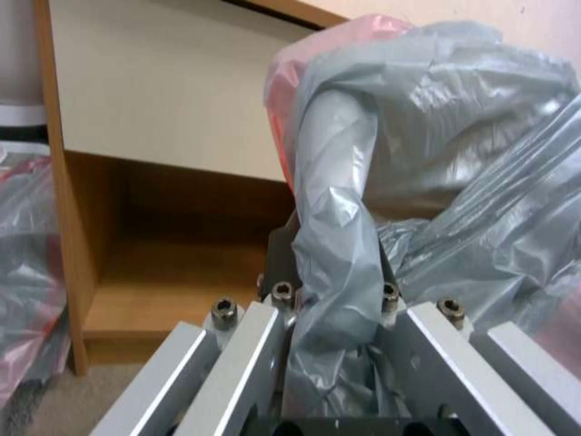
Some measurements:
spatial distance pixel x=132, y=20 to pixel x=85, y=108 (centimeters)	9
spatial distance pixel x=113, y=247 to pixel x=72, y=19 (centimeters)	33
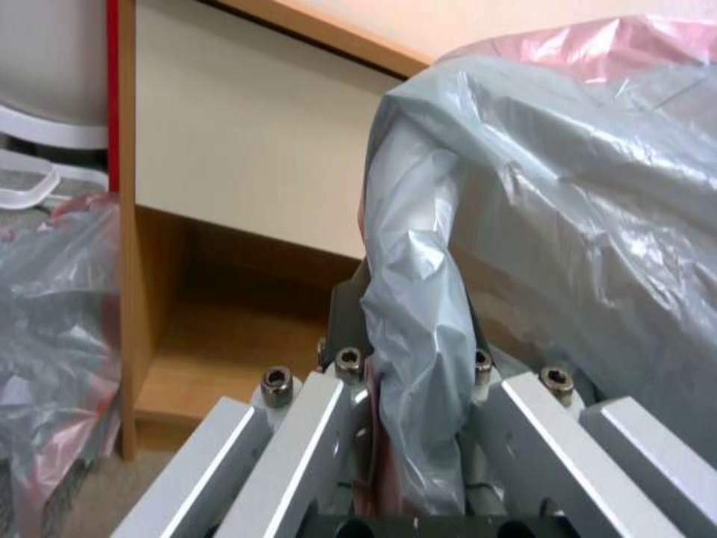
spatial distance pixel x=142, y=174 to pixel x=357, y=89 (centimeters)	21
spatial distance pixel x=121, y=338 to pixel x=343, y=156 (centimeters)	28
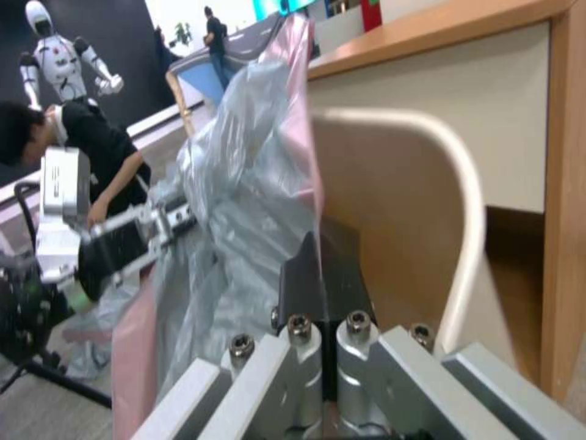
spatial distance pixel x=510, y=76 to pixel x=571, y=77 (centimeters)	5
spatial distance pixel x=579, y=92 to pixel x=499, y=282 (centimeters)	31
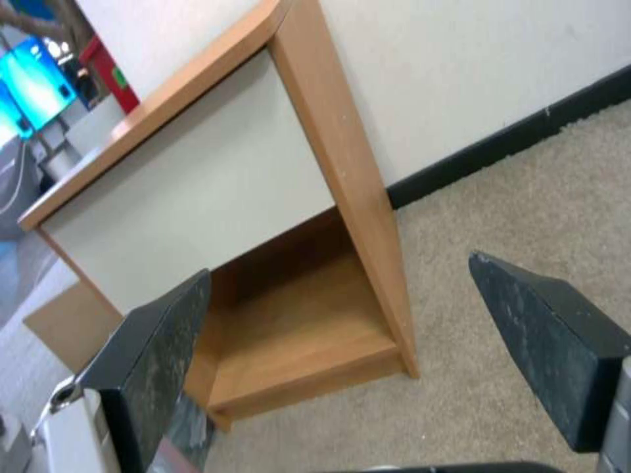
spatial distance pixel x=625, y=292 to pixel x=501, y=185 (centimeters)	26
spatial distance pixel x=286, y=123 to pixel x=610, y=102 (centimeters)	70
